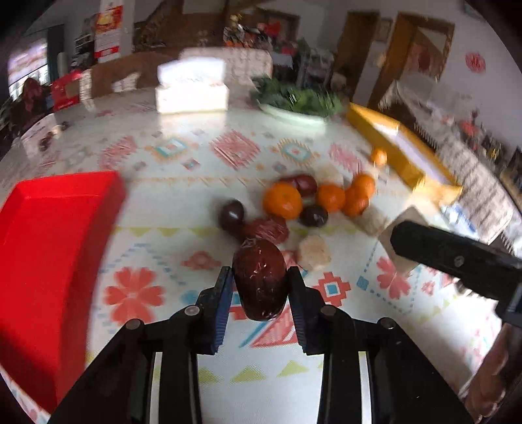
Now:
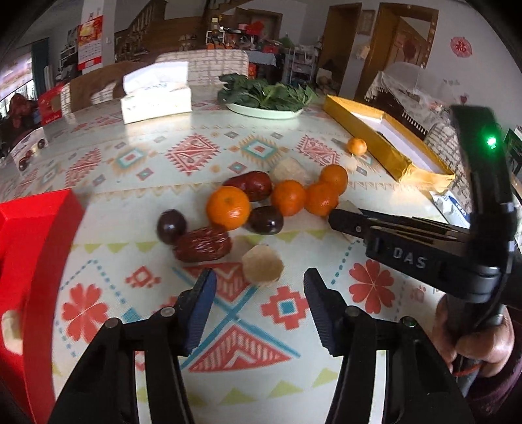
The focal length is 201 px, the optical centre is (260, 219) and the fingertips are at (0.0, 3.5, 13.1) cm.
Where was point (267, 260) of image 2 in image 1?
[319, 249]
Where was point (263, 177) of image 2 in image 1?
[309, 178]
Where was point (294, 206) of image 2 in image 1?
[335, 206]
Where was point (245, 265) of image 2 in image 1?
[302, 252]
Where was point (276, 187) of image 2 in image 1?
[320, 188]
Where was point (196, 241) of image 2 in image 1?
[260, 228]
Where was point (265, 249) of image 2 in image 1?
[317, 239]
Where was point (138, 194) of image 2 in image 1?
[187, 182]
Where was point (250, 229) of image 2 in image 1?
[300, 222]
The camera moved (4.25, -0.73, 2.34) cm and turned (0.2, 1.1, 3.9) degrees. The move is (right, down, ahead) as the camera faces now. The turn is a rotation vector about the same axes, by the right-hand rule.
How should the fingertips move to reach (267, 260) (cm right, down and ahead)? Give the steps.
Match in image 1: (319, 249)
Lens distortion: small
With the camera's turn undone = (319, 249) rotated by (-0.2, -1.1, -3.9) degrees = (317, 246)
Disparity in x = 317 − 267 = 50 px
Pixels from centre = 317 − 260 = 57 px
Depth = (focal length × move right − pixels from centre × move ahead) / disparity = (201 × 4.25 − 57 × 2.34) / 50 = (854.25 − 133.38) / 50 = 720.87 / 50 = 14.4 cm
Right of the camera = (x − centre x) × depth / focal length = (267 − 260) × 14.4 / 201 = 0.5 cm
Down from the camera = (y − centre y) × depth / focal length = (260 − 219) × 14.4 / 201 = 2.9 cm
Offset = (right, down, depth) − fingertips = (0.5, 2.9, 14.4) − (0.0, 3.5, 13.1) = (0.5, -0.6, 1.3) cm
Between the fingers? maybe
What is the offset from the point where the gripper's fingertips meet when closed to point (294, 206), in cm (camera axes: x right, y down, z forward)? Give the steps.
Match in image 1: (335, 206)
Lens distortion: too large to triangulate
Depth by eye ≈ 17.1 cm
Right of the camera = (x − centre x) × depth / focal length = (294 − 260) × 17.1 / 201 = 2.9 cm
Down from the camera = (y − centre y) × depth / focal length = (206 − 219) × 17.1 / 201 = -1.1 cm
Offset = (right, down, depth) − fingertips = (2.9, -1.1, 17.1) − (0.0, 3.5, 13.1) = (2.9, -4.6, 4.0) cm
Between the fingers? no
